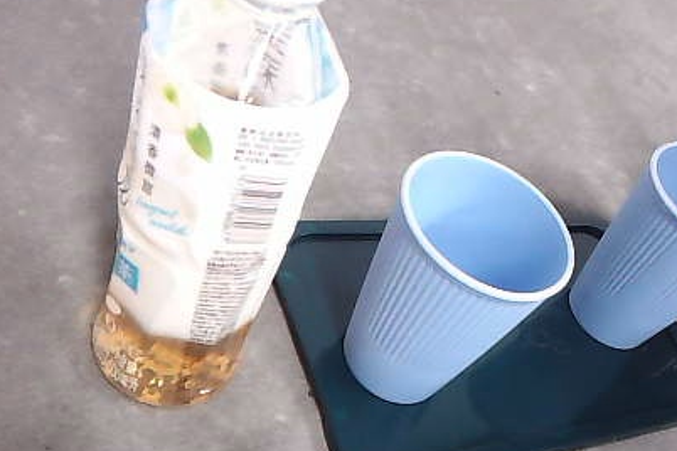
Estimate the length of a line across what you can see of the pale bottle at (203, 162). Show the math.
Physical size ≈ 6.3 cm
Endpoints: (123, 149), (312, 181)
Size in pixels = √((312 − 123)² + (181 − 149)²) = 192 px
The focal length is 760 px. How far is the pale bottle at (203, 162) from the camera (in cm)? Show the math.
Depth = focal length × physical size ÷ size in pixels = 760 × 6.3 ÷ 192 = 24.9 cm
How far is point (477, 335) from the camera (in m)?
0.342
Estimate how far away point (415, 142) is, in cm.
54.4
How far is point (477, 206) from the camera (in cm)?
37.5
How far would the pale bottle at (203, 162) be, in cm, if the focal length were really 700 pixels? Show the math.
Depth = focal length × physical size ÷ size in pixels = 700 × 6.3 ÷ 192 = 23.0 cm
